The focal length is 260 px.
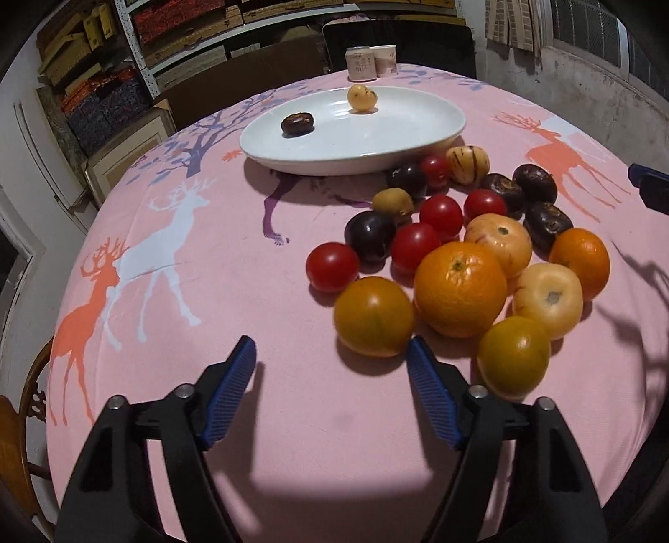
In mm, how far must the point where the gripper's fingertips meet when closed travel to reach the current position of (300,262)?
64

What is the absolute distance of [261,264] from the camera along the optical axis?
0.581 feet

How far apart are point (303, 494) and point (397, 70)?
2.608ft

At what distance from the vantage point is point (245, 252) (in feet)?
0.61

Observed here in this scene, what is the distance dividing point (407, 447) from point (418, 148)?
7.65 inches

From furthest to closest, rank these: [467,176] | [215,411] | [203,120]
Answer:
[203,120]
[467,176]
[215,411]

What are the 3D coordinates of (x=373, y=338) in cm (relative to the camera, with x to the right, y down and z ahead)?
(1.8, 2.6, 10.3)

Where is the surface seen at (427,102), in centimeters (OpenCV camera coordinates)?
(12.9, -23.1, 26.9)

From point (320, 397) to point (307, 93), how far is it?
0.57 meters

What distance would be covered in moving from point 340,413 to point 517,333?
0.09 meters

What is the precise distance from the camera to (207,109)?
1.02 m

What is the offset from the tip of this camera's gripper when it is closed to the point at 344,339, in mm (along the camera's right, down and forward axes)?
(6, -7, -20)

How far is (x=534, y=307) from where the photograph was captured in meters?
0.10

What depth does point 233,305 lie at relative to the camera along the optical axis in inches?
6.23

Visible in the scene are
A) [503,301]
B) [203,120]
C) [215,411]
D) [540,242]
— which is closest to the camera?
[215,411]

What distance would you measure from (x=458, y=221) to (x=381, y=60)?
0.56 m

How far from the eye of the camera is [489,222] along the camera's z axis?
0.12 meters

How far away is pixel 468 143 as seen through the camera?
234 mm

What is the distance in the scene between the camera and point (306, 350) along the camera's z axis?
0.13 metres

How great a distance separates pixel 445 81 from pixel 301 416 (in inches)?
25.09

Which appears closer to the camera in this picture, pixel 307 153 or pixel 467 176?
pixel 467 176

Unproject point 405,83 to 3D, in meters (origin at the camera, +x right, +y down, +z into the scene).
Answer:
(0.160, -0.413, 0.421)

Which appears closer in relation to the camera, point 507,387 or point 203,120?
point 507,387

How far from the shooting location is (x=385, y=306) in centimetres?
10.4

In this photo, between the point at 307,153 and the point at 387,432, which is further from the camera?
the point at 307,153

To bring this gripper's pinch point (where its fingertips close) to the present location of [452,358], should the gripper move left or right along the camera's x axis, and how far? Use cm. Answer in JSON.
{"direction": "right", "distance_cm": 6.2}

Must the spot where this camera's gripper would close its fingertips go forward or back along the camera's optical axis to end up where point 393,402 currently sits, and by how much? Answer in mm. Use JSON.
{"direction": "back", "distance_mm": 22}
